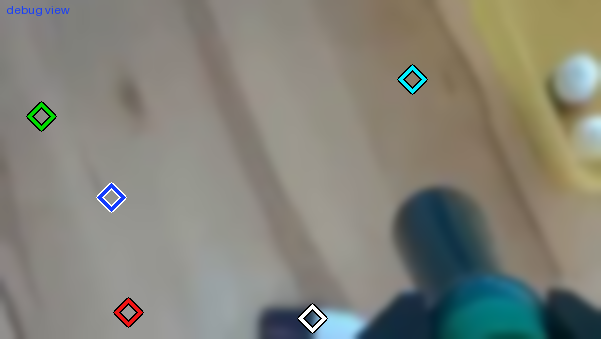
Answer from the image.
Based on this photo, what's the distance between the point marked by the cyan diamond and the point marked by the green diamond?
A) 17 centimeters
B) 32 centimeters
A) 17 centimeters
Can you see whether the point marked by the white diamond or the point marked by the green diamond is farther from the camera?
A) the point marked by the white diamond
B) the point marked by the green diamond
B) the point marked by the green diamond
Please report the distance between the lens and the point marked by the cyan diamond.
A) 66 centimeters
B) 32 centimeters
B) 32 centimeters
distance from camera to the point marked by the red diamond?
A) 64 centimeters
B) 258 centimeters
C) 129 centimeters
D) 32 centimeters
D) 32 centimeters
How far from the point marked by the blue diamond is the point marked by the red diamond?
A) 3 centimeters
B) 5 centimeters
B) 5 centimeters
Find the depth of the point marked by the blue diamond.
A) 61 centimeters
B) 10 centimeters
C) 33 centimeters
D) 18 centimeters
C) 33 centimeters
